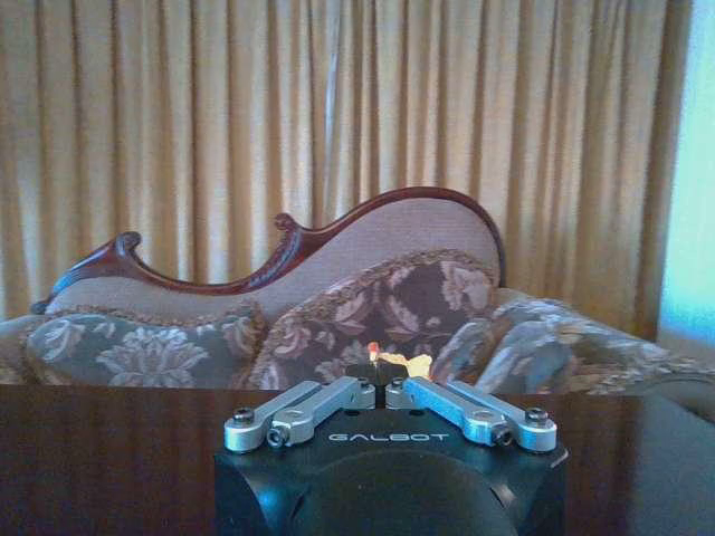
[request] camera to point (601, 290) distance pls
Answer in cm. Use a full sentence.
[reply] Looking through the camera, point (601, 290) is about 217.8 centimeters away.
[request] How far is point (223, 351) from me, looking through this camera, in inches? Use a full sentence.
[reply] From the lens, point (223, 351) is about 52.4 inches away.
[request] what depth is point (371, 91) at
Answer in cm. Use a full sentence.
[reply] Looking through the camera, point (371, 91) is about 203.6 centimeters away.
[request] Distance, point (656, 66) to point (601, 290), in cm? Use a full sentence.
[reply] Measured in 3D, the distance from point (656, 66) to point (601, 290) is 108.2 centimeters.
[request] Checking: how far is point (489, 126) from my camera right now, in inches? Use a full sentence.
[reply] Measured from the camera, point (489, 126) is 81.9 inches away.
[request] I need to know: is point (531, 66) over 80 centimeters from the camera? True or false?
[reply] True
